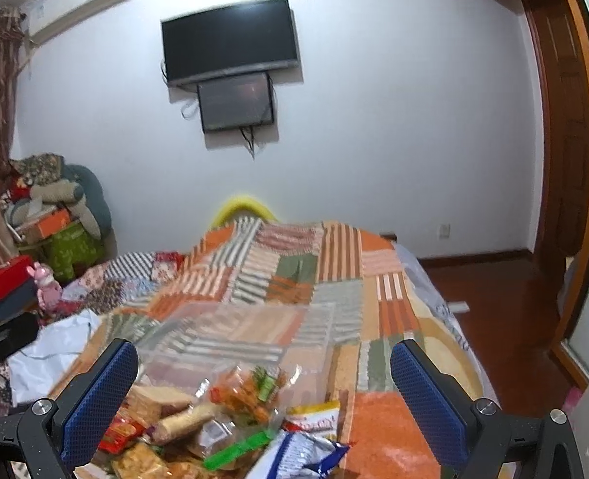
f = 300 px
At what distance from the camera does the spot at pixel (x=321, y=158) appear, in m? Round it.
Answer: 1.66
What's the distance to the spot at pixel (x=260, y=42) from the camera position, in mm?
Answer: 1353
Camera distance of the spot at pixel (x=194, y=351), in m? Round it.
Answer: 0.46
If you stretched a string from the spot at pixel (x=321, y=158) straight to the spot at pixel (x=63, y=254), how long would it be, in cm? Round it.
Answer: 156
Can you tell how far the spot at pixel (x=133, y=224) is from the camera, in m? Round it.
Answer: 1.75
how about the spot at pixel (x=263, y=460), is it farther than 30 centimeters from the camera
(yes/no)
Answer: No
